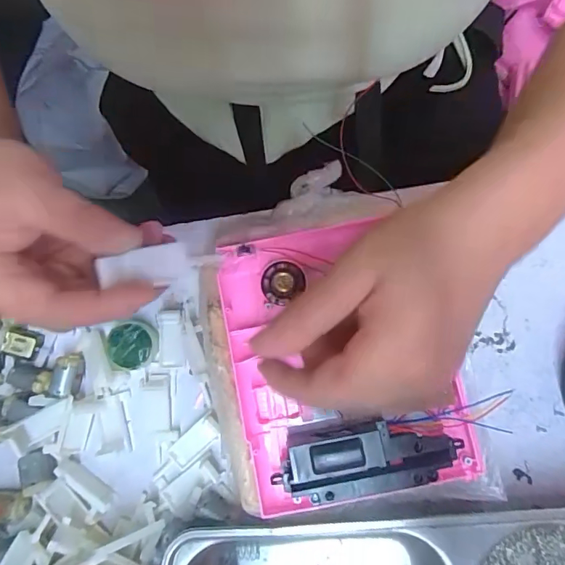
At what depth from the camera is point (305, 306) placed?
0.195 metres

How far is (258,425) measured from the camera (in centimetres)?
27.5

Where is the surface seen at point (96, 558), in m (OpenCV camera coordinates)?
(-0.108, 0.160, 0.258)

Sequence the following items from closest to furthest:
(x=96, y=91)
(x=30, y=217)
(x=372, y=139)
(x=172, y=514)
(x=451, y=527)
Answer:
(x=30, y=217) < (x=451, y=527) < (x=172, y=514) < (x=372, y=139) < (x=96, y=91)

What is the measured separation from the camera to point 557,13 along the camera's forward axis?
0.630 metres

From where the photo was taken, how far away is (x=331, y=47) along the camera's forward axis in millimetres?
242

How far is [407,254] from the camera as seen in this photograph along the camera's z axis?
0.189 meters

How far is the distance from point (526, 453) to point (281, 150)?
0.293m

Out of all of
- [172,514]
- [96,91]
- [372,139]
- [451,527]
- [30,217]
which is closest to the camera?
[30,217]

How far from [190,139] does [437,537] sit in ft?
1.281

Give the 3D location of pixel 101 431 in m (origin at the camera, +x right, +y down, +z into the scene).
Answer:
(-0.125, 0.102, 0.306)

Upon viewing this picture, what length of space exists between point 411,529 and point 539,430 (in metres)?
0.111

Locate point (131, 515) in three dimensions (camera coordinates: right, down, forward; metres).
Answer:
(-0.100, 0.155, 0.294)

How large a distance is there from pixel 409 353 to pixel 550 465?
0.200 meters

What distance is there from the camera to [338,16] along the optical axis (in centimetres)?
22.3

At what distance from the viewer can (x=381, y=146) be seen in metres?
0.380

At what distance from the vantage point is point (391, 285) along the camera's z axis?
0.603ft

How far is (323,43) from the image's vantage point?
0.238 m

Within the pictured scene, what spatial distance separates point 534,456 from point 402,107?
291 millimetres

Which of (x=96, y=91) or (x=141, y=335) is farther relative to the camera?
(x=96, y=91)

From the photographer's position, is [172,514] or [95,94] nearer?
[172,514]

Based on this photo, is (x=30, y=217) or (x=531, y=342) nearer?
(x=30, y=217)

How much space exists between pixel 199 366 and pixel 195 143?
9.60 inches
